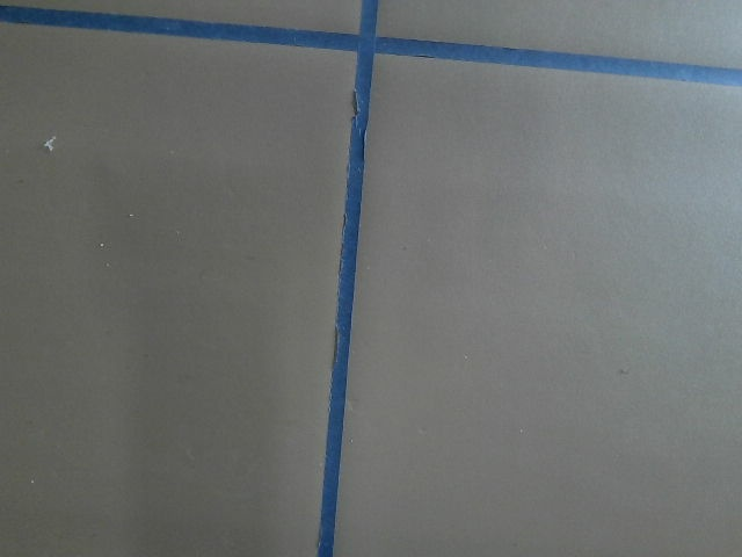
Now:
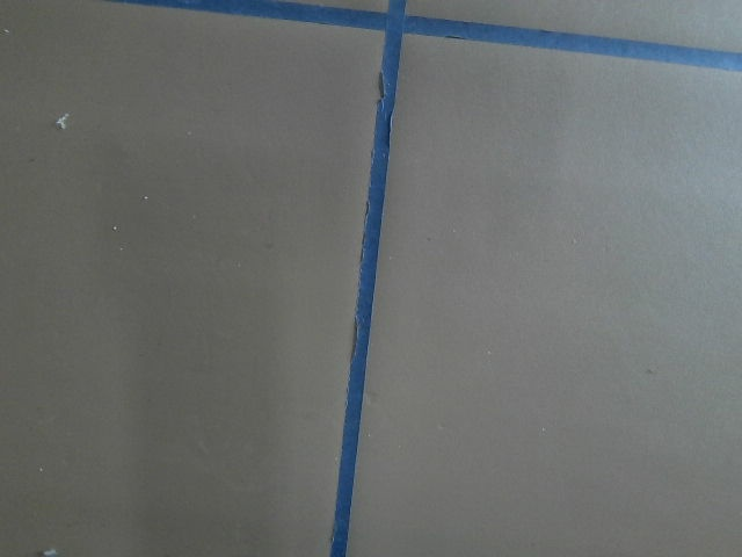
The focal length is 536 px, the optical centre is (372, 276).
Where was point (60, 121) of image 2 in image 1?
[48, 143]
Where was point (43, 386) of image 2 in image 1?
[33, 400]
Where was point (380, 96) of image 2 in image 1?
[354, 113]
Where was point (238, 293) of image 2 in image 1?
[221, 304]
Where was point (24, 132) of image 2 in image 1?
[14, 155]
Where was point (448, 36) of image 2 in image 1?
[417, 55]
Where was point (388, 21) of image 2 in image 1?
[360, 42]
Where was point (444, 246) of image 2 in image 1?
[419, 255]
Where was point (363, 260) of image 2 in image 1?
[342, 270]
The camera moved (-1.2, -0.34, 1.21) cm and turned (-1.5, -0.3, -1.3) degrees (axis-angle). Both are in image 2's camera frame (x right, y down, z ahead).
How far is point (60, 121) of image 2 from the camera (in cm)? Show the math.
Same point in image 1: (48, 143)
Lens distortion: small
Without the rotation = (48, 143) rotated by (1.5, 0.3, 1.3) degrees = (53, 121)
Shift in x = 53 - 60 = -7 px, too small to triangulate
Depth by eye ≈ 31.8 cm
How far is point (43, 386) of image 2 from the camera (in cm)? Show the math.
Same point in image 1: (33, 400)
Lens distortion: small
Without the rotation = (33, 400) rotated by (1.5, 0.3, 1.3) degrees = (36, 377)
Shift in y = 377 - 386 = -9 px, too small to triangulate
Depth by eye ≈ 33.7 cm
